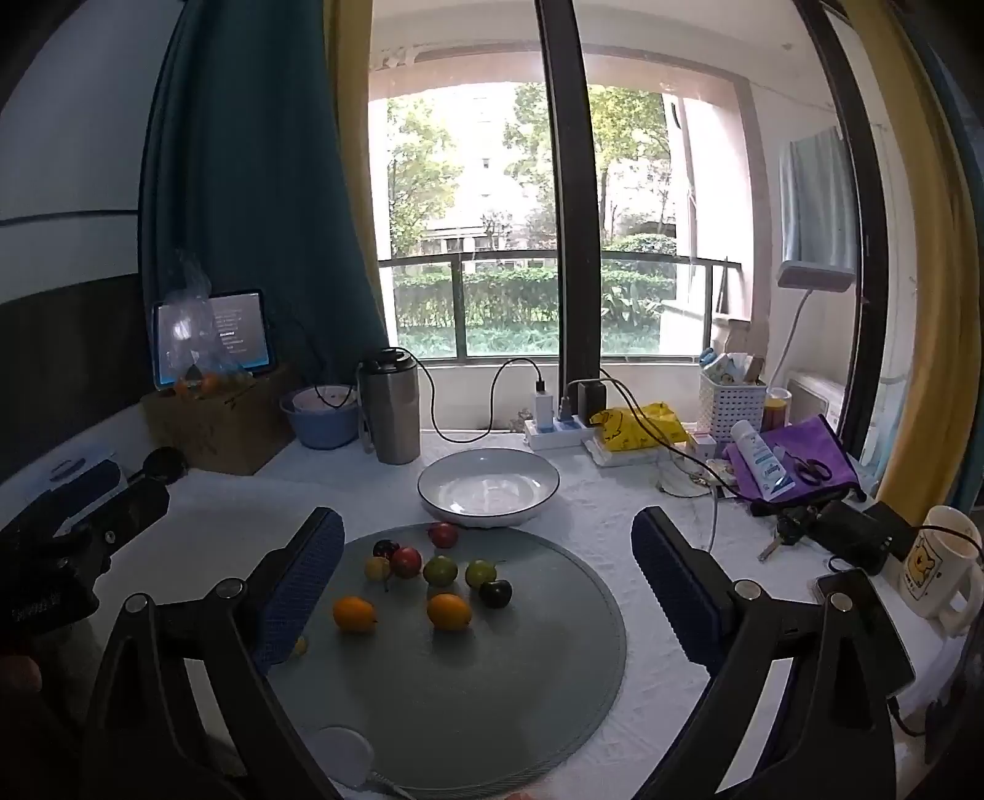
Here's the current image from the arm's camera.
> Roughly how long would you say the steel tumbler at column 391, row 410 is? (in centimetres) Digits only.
18.3
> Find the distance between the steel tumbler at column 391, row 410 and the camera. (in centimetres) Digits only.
55.1
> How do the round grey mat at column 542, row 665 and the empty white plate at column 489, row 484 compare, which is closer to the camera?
round grey mat
